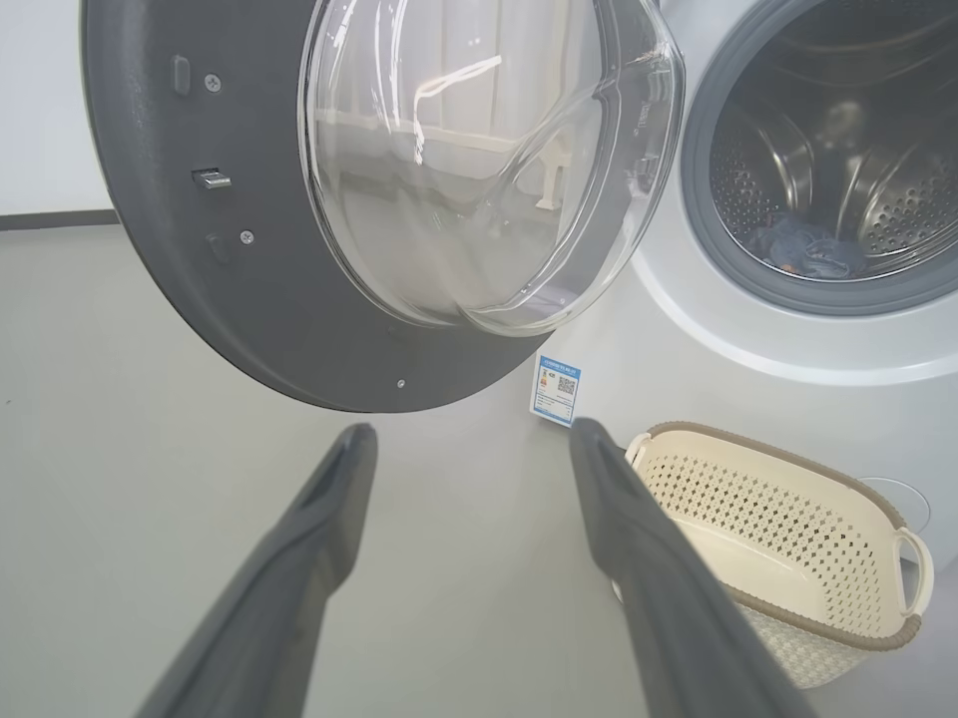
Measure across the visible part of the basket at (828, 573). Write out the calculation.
True size ≈ 25.0 cm
Opposite edges: (723, 432), (886, 650)
Size in the image = sqrt((886 - 723)^2 + (650 - 432)^2) = 272 px
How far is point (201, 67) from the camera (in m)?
0.200
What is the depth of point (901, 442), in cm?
50.8
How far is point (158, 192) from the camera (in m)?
0.205
